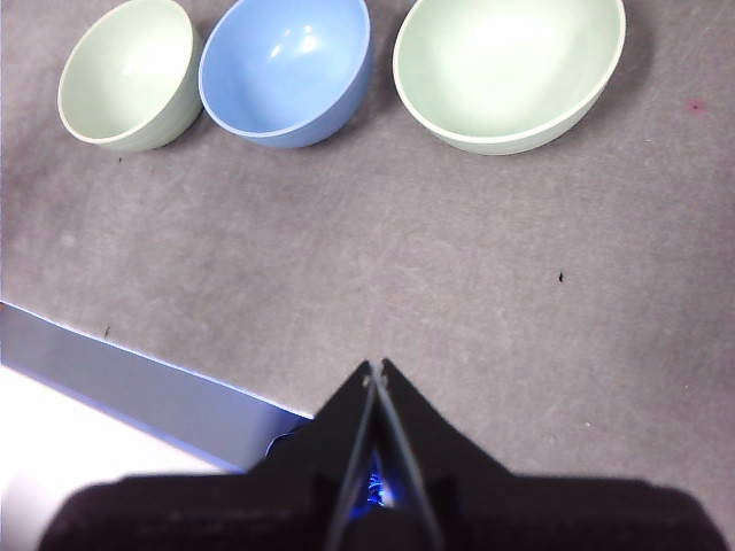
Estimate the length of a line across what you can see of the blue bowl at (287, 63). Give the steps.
Actual size ≈ 13.1 cm
Edge pixels: (199, 73), (370, 73)
Size in pixels = 370 - 199 = 171 px
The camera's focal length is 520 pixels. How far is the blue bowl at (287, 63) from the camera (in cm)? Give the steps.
Distance = focal length · actual size / size in pixels = 520 · 13.1 / 171 = 39.8 cm
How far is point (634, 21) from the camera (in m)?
0.349
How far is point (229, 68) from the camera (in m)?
0.408
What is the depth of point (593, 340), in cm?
30.2
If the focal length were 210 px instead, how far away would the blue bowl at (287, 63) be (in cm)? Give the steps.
Distance = focal length · actual size / size in pixels = 210 · 13.1 / 171 = 16.1 cm
